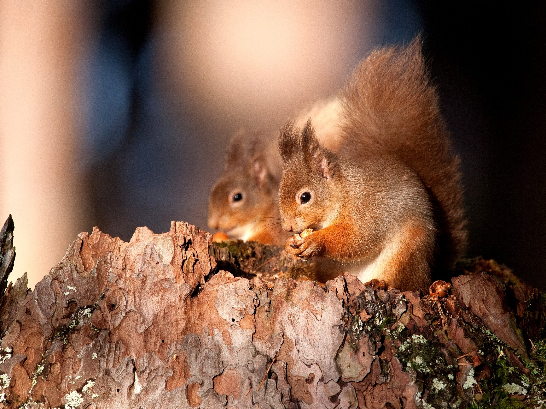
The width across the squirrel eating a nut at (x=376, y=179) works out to 0.132 metres.
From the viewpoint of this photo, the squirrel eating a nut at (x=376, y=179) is 0.370 metres away.
